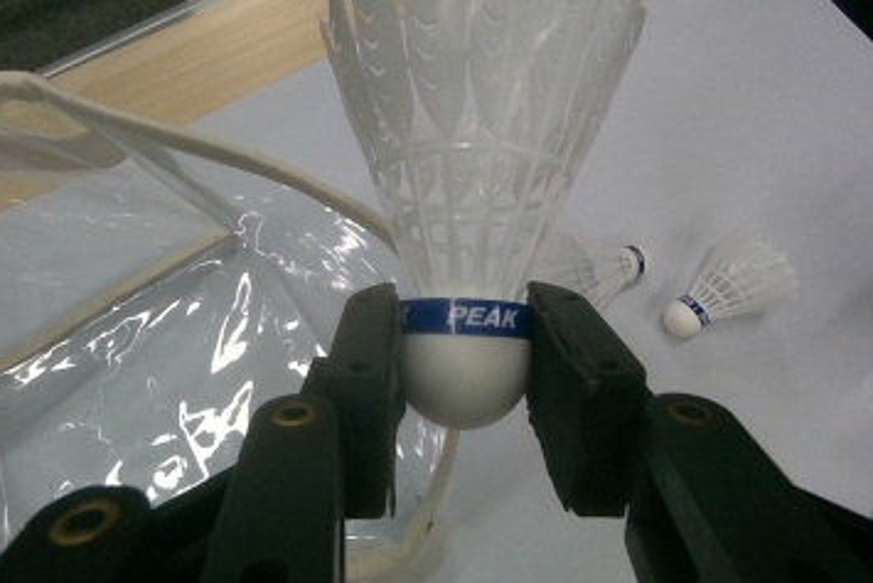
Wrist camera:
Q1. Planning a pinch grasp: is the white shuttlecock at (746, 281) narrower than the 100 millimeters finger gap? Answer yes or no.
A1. Yes.

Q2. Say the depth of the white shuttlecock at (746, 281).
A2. Around 35.3 centimeters.

